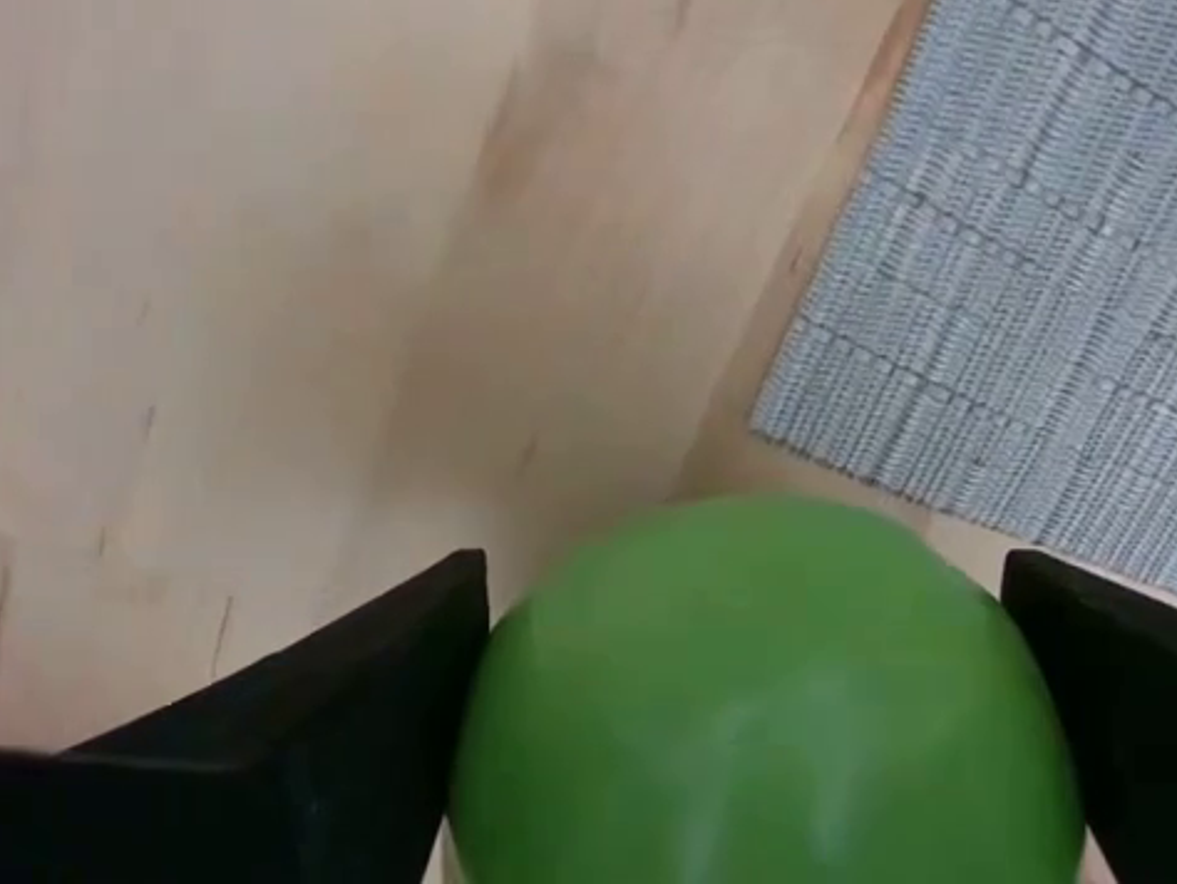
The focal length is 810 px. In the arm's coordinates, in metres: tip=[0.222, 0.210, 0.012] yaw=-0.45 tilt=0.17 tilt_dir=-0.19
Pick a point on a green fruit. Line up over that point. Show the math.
Green fruit: pixel (761, 711)
Where the gripper would land: (760, 578)
Gap right in the image ≈ -0.010 m
Gap up in the image ≈ 0.006 m (as if seen from straight overhead; perspective puts the point's pixel below the landing spot)
Image right, in the arm's axes = (cos(yaw), sin(yaw)) = (cos(-0.45), sin(-0.45)) = (0.900, -0.435)
Image up, in the arm's axes = (-sin(yaw), cos(yaw)) = (0.435, 0.900)
Move = gap right · image right + gap up · image up = -0.010 · (0.900, -0.435) + 0.006 · (0.435, 0.900) = (-0.006, 0.010) m
Target = tip + move = (0.222, 0.210) + (-0.006, 0.010) = (0.216, 0.220) m
Length of the move = √((-0.006)² + 0.010²) = 0.012 m
Already lined up (within 0.02 m)? 0.012 < 0.02, so yes
